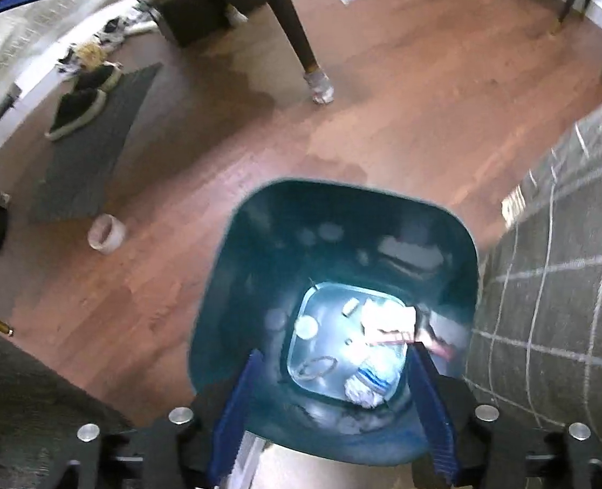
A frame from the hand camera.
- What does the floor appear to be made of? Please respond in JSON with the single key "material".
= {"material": "wood or wood-look laminate"}
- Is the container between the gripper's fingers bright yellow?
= No, it is dark teal.
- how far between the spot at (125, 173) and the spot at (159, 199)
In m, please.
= 0.166
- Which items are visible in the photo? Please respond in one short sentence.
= The photo shows a bin with small items of refuse inside, gripper fingers, a pale ring, shoes, a dark mat, a furniture leg and grey fabric with white lines on a reddish-brown floor.
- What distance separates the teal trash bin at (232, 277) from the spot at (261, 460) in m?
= 0.335
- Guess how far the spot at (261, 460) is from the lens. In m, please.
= 0.445
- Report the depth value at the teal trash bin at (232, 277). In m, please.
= 0.319
